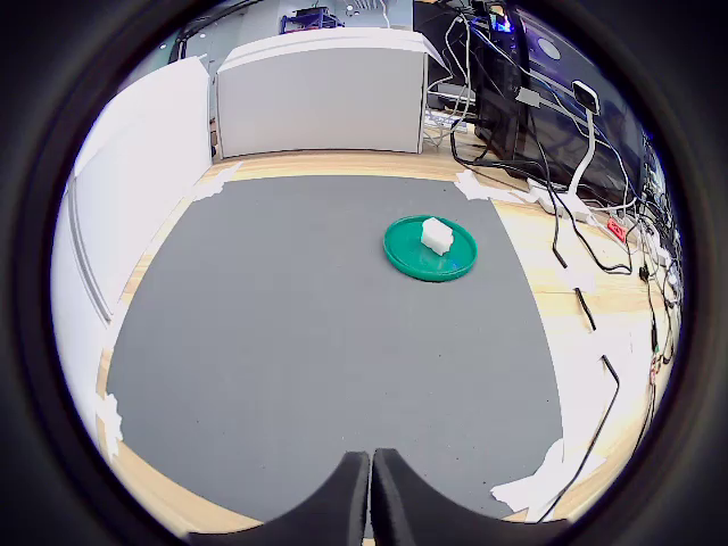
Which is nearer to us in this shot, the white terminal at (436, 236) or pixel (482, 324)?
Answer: Pixel (482, 324) is the nearer one.
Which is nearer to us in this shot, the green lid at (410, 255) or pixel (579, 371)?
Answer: Pixel (579, 371) is the nearer one.
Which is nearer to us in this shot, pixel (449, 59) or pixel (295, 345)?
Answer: Pixel (295, 345) is the nearer one.
